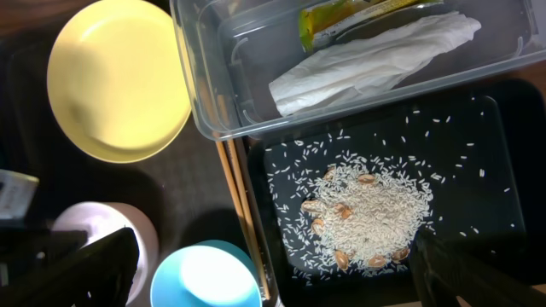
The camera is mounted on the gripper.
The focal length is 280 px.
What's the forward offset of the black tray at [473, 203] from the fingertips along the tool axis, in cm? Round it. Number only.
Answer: 17
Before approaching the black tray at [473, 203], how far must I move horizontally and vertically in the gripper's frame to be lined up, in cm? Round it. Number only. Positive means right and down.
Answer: [21, 10]
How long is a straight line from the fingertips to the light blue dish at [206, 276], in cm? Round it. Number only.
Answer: 27
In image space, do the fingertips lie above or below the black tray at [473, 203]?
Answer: below
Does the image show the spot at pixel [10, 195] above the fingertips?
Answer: yep
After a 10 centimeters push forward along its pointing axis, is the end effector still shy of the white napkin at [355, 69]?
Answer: yep
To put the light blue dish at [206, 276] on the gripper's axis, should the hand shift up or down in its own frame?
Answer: down
